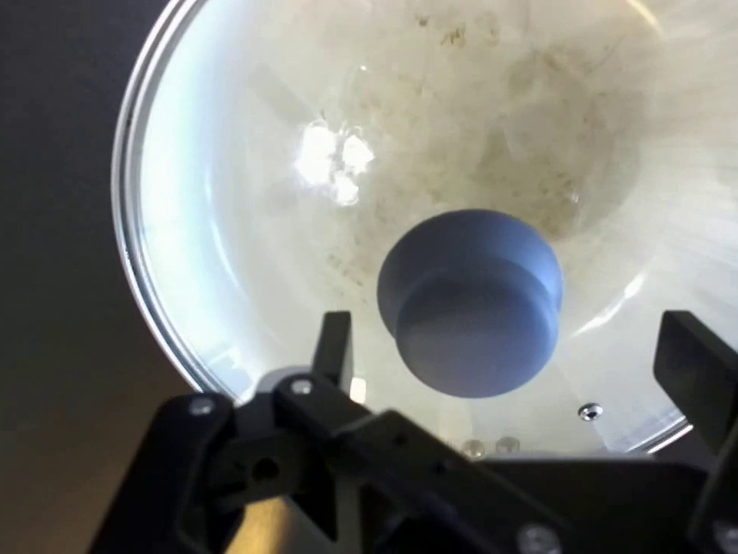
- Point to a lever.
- not in this picture
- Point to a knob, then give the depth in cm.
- (476, 330), 17.7 cm
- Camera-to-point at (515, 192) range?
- 28.3 cm
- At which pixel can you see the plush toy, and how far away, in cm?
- not visible
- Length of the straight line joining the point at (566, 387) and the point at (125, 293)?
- 27.1 cm
